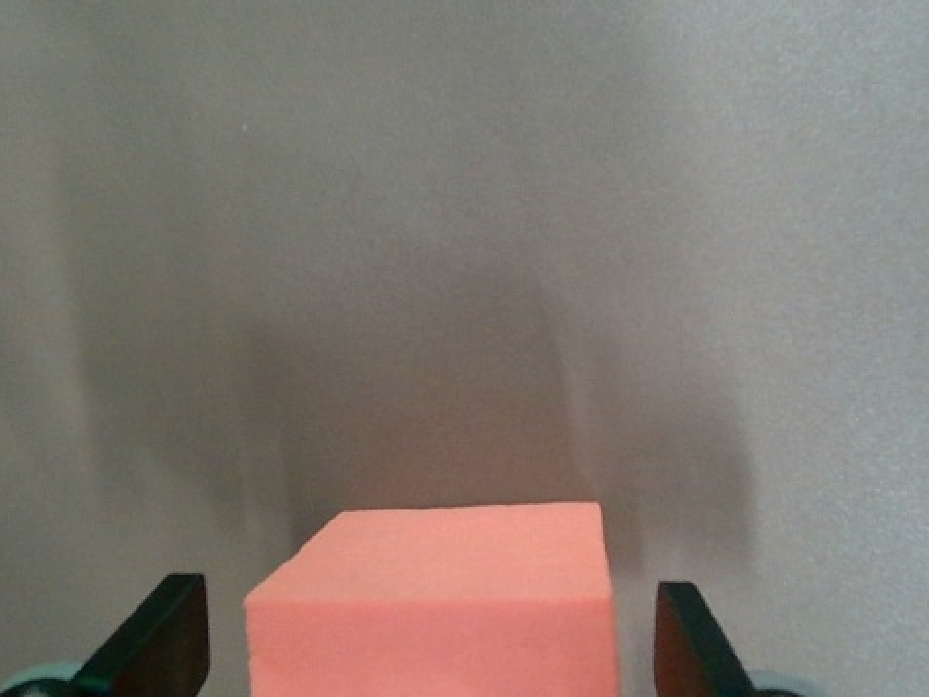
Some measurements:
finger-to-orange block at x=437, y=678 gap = 4.9 cm
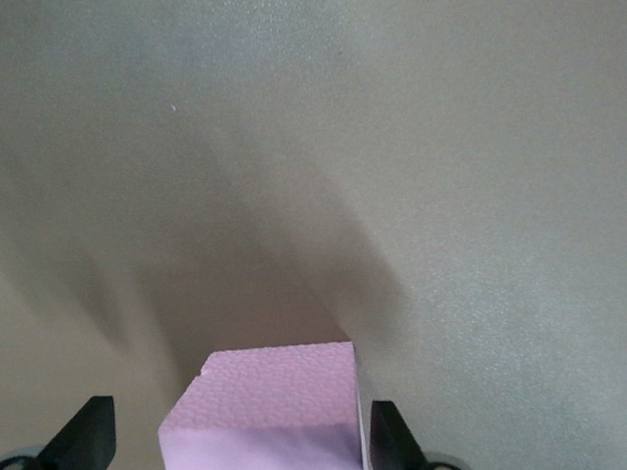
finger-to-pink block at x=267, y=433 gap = 4.2 cm
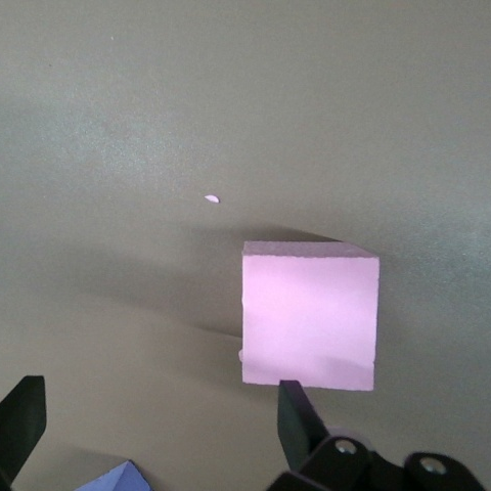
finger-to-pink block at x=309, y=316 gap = 7.4 cm
